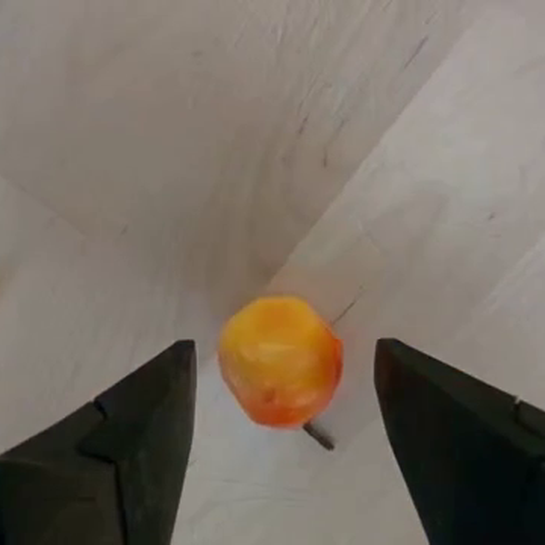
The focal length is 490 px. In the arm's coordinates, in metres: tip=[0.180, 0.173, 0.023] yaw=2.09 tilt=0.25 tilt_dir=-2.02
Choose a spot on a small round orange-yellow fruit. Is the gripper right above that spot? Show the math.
Small round orange-yellow fruit: pixel (280, 350)
Going straight down, the gripper lands at: (285, 355)
Offset right in the image ≈ -0.001 m
Offset up in the image ≈ 0.000 m
Image right, in the arm's axes = (cos(yaw), sin(yaw)) = (cos(2.09), sin(2.09)) = (-0.496, 0.868)
Image up, in the arm's axes = (-sin(yaw), cos(yaw)) = (-0.868, -0.496)
Move = offset right × image right + offset up × image up = -0.001 × (-0.496, 0.868) + 0.000 × (-0.868, -0.496) = (0.000, -0.001) m
Target = tip + move = (0.180, 0.173) + (0.000, -0.001) = (0.180, 0.172) m
Length of the move = √(0.000² + (-0.001)²) = 0.001 m
Lined up (within 0.02 m)? 0.001 < 0.02, so yes
